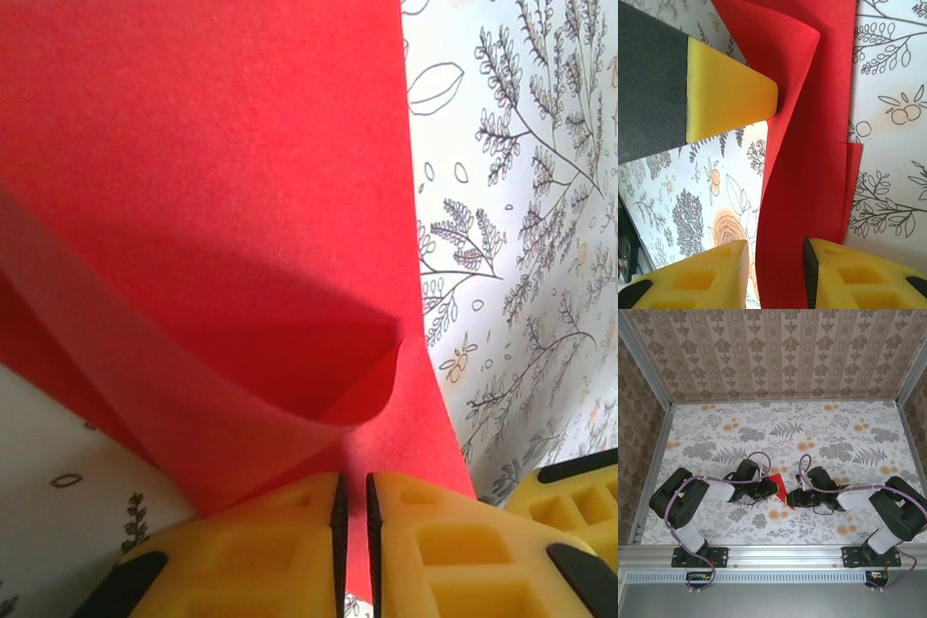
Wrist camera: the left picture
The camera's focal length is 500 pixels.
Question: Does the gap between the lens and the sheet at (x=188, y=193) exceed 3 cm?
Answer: Yes.

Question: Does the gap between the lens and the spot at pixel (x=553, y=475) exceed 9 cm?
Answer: Yes.

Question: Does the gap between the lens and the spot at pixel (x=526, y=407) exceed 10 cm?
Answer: Yes.

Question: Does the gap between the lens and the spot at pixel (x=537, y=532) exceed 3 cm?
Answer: Yes.

